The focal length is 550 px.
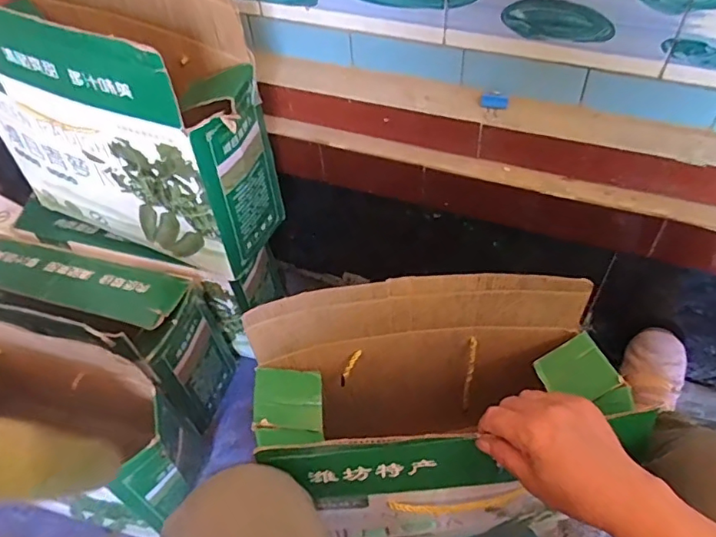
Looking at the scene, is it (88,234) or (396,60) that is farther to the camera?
(88,234)

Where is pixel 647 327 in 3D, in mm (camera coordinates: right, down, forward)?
(455, 92, 839)

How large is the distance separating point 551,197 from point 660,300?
11.01 inches

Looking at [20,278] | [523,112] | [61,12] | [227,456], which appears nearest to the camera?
[523,112]

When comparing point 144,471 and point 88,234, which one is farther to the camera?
point 88,234

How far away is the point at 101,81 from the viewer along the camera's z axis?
542 mm

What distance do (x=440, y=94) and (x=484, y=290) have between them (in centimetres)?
26.8

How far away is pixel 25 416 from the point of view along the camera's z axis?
3.018ft

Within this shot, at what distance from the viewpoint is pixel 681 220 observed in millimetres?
615

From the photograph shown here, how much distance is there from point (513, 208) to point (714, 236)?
23.3 cm

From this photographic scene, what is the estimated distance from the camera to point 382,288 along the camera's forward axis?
539mm

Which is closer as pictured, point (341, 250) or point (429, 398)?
point (429, 398)

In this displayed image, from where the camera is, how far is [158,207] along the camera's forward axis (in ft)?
2.238

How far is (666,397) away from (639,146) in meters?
0.396

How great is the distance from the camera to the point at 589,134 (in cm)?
61.6

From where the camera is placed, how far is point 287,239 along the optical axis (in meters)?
1.009

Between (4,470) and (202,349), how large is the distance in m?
0.454

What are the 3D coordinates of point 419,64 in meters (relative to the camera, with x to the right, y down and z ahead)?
(0.077, -0.256, 0.675)

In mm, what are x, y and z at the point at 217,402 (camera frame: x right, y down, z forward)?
(-228, 218, 924)

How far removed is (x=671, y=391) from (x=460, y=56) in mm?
578

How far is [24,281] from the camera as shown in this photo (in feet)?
2.567

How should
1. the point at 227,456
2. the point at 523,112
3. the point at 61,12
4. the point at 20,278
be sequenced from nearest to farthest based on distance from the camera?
1. the point at 523,112
2. the point at 61,12
3. the point at 20,278
4. the point at 227,456

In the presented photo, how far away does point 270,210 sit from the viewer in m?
0.779
